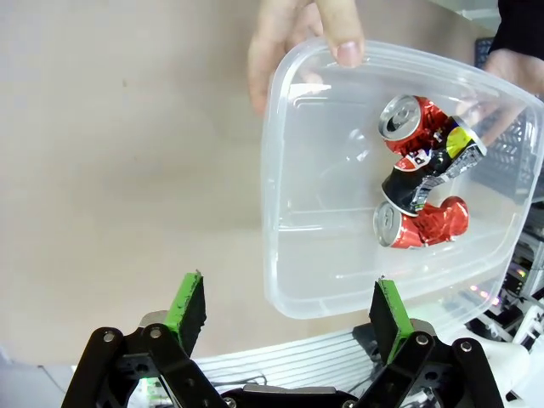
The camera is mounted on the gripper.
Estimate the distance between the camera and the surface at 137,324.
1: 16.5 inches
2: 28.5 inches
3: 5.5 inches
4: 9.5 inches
1
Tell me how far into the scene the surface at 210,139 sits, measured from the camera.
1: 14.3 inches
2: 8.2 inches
1
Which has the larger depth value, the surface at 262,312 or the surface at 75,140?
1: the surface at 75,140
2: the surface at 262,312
2
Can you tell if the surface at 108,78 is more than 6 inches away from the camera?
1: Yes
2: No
1
